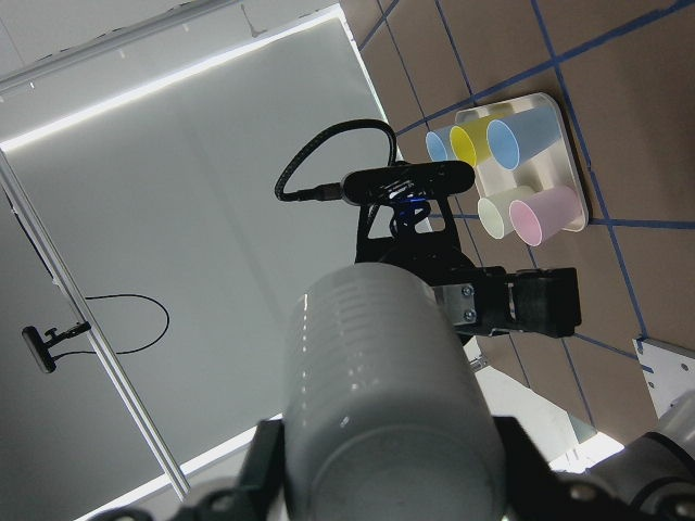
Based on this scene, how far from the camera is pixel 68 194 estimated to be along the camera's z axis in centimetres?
167.4

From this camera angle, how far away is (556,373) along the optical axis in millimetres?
1109

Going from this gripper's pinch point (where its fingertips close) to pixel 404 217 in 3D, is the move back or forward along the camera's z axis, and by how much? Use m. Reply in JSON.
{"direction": "forward", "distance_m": 0.168}

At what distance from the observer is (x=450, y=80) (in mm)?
961

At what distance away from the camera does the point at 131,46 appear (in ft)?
4.26

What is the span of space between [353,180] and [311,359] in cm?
19.5

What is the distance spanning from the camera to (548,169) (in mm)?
801

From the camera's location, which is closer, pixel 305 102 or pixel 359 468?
pixel 359 468

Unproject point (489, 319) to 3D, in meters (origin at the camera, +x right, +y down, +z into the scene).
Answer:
(0.070, 0.030, 0.254)

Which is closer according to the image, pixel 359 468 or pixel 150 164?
pixel 359 468

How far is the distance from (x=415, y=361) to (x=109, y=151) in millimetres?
1779

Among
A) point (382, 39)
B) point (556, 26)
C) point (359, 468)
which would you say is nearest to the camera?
point (359, 468)

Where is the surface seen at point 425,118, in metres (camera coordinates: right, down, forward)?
(0.170, -0.319, 1.138)

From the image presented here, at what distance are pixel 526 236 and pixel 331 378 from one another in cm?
72.9

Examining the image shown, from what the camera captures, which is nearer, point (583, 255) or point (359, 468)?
point (359, 468)

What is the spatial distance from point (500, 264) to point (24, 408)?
1753 mm

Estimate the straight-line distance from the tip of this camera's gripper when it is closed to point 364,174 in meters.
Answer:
0.20

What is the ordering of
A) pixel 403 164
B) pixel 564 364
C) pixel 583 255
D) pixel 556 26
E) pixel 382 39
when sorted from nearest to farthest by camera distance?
pixel 403 164, pixel 556 26, pixel 583 255, pixel 564 364, pixel 382 39

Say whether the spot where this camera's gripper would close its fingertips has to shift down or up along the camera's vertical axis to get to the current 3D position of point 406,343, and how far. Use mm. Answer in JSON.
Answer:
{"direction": "up", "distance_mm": 34}

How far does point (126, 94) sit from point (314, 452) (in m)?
1.79

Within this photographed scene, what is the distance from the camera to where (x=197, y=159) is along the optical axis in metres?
1.73

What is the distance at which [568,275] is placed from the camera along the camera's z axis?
8.80 inches

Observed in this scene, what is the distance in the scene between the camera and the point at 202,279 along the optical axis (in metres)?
1.81

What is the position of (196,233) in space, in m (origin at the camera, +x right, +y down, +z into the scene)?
(-0.539, -0.094, 1.771)

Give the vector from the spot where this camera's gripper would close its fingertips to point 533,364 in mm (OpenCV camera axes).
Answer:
(424, 188, 1037)

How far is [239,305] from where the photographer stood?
1847mm

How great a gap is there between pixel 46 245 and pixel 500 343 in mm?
1152
